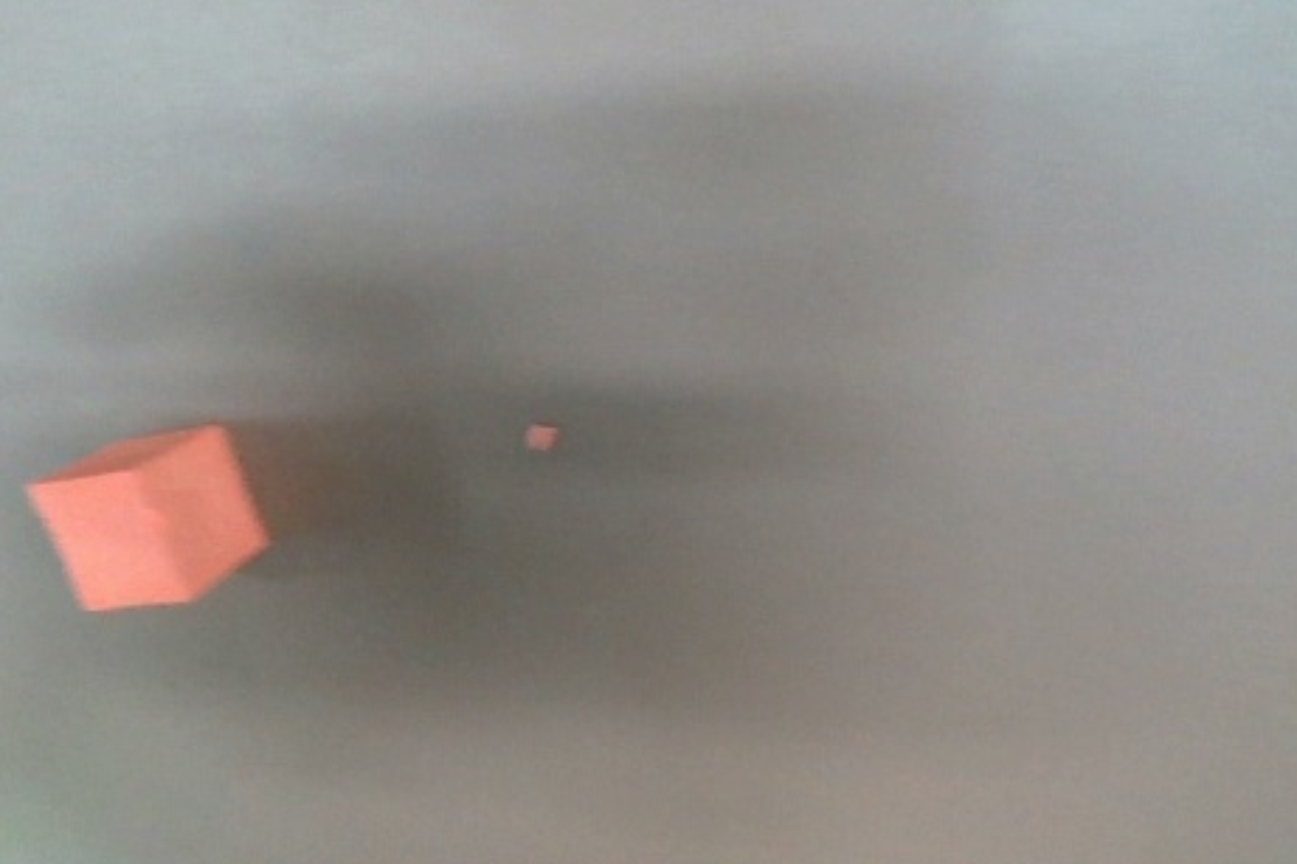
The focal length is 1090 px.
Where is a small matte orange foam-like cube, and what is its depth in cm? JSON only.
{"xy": [147, 519], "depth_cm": 44.9}
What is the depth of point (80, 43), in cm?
45.2
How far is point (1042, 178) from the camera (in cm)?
38.0
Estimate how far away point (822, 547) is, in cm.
45.8
